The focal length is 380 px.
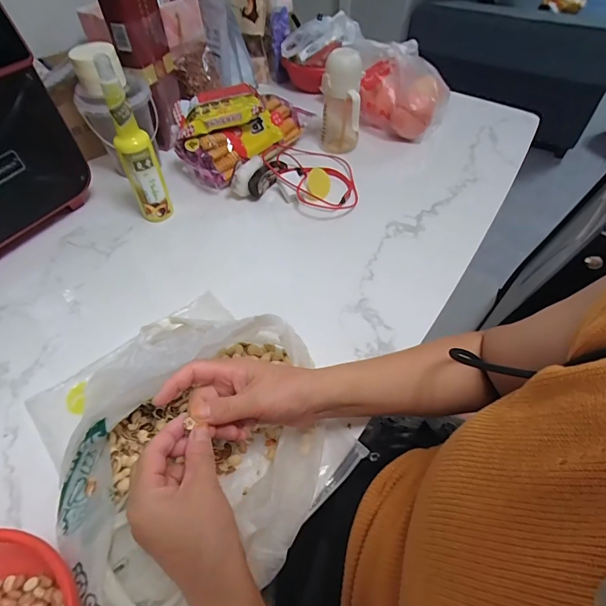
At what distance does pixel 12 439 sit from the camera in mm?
410

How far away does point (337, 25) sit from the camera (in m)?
0.806

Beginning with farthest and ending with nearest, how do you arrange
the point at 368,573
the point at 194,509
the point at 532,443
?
the point at 368,573
the point at 194,509
the point at 532,443

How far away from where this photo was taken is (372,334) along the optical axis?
0.490 meters

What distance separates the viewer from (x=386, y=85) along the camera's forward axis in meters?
0.715

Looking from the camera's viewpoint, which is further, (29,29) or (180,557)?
(29,29)

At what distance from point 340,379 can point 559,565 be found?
0.194 metres

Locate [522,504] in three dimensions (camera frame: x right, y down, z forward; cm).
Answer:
(12.2, 11.2, 21.7)

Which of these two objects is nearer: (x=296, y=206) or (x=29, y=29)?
(x=296, y=206)

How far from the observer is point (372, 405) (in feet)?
1.191

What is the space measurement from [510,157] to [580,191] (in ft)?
4.742

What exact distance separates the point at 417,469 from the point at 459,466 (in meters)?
0.105

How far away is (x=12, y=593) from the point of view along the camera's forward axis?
0.321m

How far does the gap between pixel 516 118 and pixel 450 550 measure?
0.861 meters

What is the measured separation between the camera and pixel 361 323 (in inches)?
19.67

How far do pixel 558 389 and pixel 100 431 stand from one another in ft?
1.205

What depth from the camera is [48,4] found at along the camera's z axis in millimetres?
806

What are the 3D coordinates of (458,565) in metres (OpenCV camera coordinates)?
(0.091, 0.153, 0.228)

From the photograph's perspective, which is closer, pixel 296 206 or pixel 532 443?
pixel 532 443

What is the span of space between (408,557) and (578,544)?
0.113 meters

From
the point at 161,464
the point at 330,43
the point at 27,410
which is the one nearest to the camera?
the point at 161,464

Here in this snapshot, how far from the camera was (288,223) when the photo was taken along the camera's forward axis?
0.630 metres

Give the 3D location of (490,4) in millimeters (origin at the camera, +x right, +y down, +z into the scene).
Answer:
(911, -1450, 1834)
